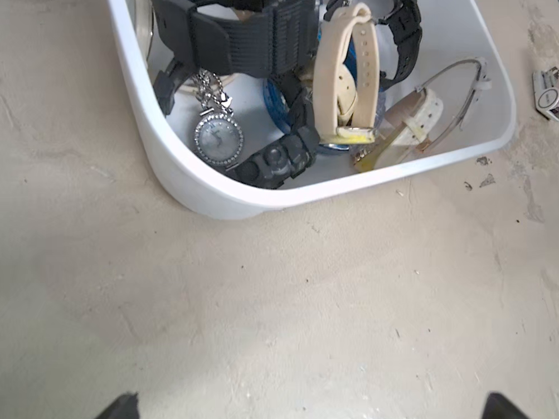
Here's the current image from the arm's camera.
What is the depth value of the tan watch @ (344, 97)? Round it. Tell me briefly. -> Around 19 cm.
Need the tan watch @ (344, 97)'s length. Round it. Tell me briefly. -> 7 cm, roughly.
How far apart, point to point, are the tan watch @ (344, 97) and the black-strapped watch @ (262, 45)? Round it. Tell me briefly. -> Estimated: 5 cm.
